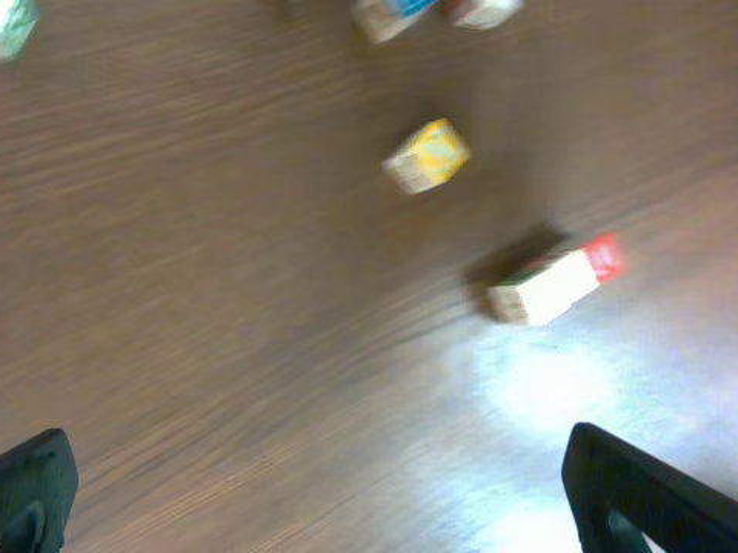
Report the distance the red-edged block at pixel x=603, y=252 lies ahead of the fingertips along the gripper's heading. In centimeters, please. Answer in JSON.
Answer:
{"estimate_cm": 25.7}
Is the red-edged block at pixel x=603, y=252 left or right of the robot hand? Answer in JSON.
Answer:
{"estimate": "right"}
